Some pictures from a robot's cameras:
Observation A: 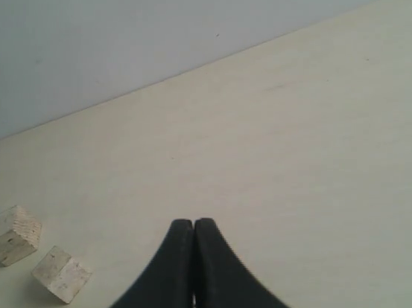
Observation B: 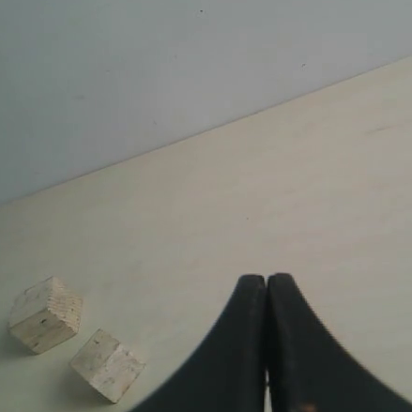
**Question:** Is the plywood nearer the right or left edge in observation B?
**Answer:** right

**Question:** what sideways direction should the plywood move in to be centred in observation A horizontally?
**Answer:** left

